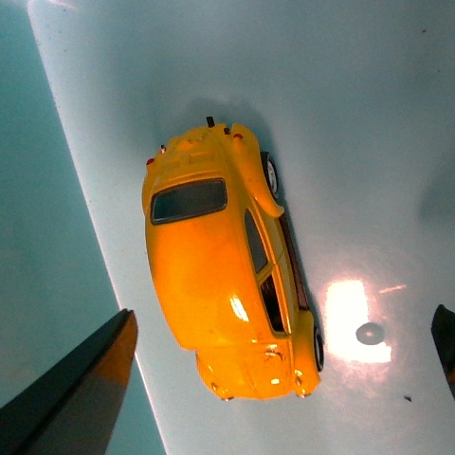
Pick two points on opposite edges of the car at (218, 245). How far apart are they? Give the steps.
Real span ≈ 9.2 cm
Endpoints: (186, 133), (262, 398)
Span in pixels = √((262 - 186)² + (398 - 133)²) = 276 px
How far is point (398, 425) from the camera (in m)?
0.158
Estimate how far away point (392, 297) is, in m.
0.142
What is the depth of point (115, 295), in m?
0.166
